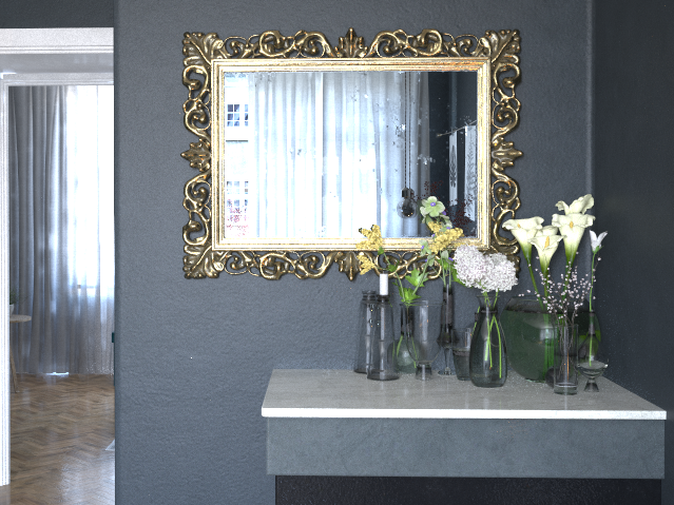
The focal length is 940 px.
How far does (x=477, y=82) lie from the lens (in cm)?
291

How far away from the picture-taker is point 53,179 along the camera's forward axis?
8.60 meters

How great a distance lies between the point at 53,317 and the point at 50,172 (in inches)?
53.7

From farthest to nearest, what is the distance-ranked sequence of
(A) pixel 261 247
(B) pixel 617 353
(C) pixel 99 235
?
(C) pixel 99 235 → (A) pixel 261 247 → (B) pixel 617 353

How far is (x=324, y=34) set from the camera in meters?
2.92

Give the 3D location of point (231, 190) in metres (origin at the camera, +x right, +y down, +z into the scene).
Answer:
(-0.33, -0.19, 2.91)

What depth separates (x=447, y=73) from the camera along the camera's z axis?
9.55ft

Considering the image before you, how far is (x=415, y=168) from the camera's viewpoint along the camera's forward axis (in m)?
2.92

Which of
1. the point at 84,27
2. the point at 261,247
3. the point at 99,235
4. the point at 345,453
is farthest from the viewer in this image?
the point at 99,235

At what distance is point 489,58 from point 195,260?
110 cm

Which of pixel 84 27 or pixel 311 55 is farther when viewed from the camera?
pixel 84 27

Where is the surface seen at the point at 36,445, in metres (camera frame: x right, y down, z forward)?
(-1.92, 1.23, 5.90)

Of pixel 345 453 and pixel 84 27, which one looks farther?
pixel 84 27

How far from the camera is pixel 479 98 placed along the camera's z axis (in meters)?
2.91

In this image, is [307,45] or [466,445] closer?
[466,445]

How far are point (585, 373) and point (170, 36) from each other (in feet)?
5.24

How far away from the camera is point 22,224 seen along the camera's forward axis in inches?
337

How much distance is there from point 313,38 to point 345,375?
41.4 inches

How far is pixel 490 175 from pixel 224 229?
2.76ft

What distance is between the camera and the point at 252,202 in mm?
2910

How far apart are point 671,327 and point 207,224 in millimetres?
1367

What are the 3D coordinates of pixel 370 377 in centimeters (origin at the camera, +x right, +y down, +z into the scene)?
(10, 37, 276)

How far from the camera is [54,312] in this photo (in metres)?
8.63
